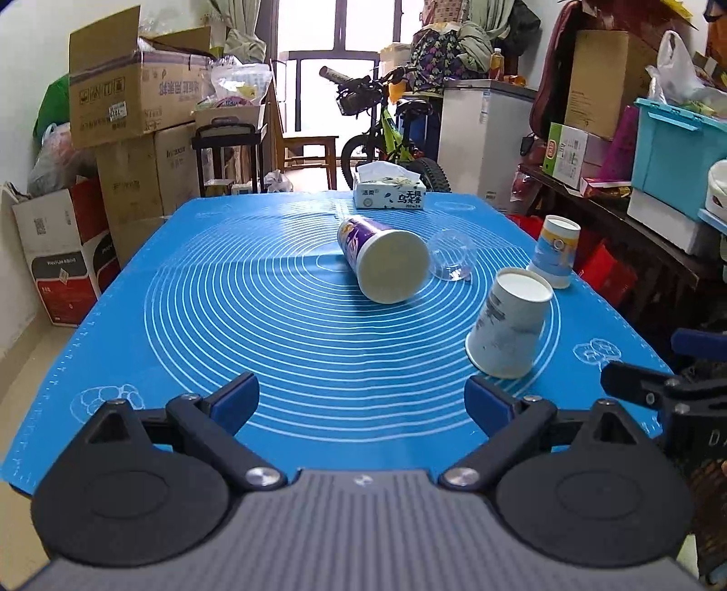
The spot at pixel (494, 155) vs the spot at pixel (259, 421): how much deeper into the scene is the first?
Approx. 119.8 cm.

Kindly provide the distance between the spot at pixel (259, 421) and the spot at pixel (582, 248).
Approx. 127.3 cm.

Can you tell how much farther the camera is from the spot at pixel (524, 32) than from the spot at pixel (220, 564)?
Approx. 138.2 cm.

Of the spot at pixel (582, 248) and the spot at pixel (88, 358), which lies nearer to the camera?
The spot at pixel (88, 358).

